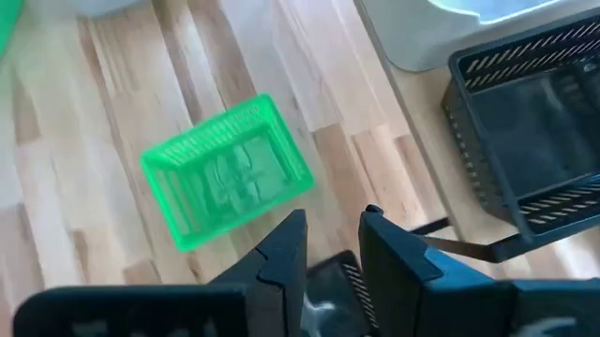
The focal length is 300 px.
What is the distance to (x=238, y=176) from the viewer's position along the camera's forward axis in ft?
1.210

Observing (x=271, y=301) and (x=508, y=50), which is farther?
(x=508, y=50)

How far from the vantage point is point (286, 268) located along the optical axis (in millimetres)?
65

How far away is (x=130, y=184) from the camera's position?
37.0 centimetres

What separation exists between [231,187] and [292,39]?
0.207 metres

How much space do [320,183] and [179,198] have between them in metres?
0.163

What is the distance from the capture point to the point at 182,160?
359 millimetres

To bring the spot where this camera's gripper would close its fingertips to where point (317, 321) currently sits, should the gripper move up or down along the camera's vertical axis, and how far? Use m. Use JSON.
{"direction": "down", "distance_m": 0.152}

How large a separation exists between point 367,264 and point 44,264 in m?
0.427

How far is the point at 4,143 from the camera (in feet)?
1.242

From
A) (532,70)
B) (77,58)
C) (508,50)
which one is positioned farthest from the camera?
(77,58)

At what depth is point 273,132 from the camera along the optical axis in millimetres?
373

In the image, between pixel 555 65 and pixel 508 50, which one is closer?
pixel 508 50

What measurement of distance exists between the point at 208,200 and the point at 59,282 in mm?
197

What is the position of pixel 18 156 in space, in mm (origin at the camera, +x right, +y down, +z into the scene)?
(-357, -16, 376)

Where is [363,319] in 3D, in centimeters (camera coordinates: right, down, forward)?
(6.5, 16.8, 33.9)

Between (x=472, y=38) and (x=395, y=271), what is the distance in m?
0.162

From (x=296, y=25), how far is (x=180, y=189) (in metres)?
0.256

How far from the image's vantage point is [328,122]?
0.380m

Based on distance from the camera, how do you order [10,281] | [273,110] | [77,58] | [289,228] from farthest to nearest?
[77,58] > [10,281] > [273,110] > [289,228]

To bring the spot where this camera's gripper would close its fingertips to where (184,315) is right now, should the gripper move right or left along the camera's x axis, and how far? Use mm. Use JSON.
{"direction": "left", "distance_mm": 25}

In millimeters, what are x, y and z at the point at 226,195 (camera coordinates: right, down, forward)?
(-94, 30, 365)

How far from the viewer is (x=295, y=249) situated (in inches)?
2.89

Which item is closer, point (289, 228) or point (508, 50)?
point (289, 228)

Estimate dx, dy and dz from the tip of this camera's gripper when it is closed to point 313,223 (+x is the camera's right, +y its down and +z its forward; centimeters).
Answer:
(0.0, 4.5, 25.2)

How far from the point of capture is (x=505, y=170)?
0.211 m

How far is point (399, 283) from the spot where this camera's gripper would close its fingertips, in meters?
0.041
